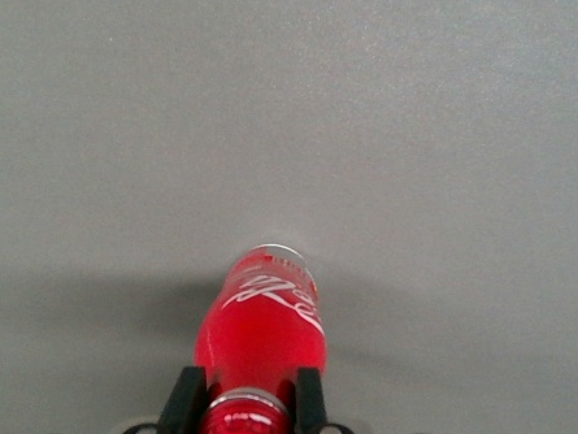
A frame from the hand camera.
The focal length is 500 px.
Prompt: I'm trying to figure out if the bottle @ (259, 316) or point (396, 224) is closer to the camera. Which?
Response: bottle @ (259, 316)

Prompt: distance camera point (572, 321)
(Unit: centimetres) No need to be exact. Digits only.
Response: 30

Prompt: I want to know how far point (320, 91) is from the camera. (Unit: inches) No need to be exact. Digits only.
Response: 11

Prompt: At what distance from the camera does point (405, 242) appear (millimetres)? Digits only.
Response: 292

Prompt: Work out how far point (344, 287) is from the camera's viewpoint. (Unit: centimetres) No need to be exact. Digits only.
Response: 30

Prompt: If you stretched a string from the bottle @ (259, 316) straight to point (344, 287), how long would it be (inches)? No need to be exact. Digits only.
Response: 5

